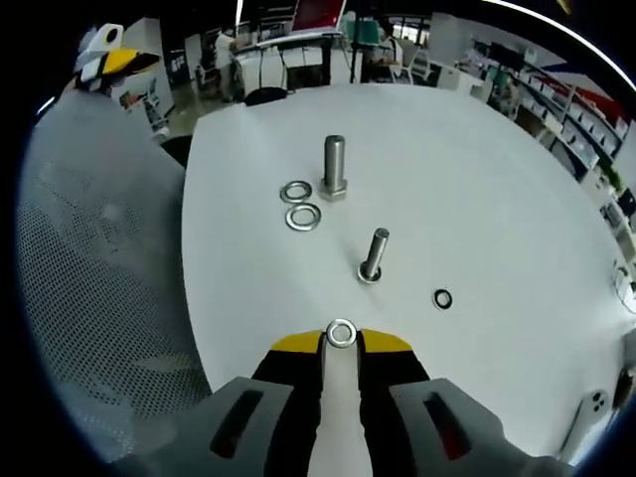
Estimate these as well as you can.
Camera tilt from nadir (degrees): 35
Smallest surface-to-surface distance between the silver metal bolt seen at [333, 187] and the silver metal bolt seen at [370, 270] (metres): 0.081
